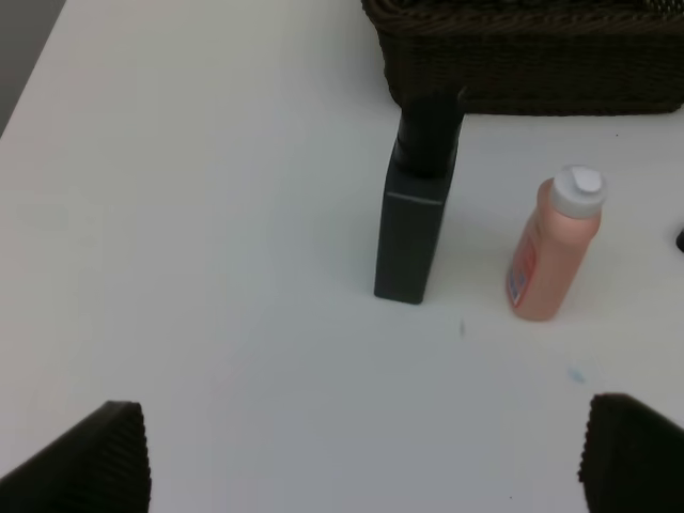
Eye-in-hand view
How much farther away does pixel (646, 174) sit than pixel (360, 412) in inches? 4.5 inches
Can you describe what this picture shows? A white surface holds a tall black container, a small pink bottle with a white cap and a dark woven basket, with black gripper fingers visible at the bottom corners.
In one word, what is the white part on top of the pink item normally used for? Sealing
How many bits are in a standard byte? Eight bits
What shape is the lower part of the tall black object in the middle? A rectangular box shape
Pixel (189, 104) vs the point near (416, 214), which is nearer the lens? the point near (416, 214)
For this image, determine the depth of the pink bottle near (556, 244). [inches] 14.6 inches
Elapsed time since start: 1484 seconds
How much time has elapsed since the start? 1484 seconds
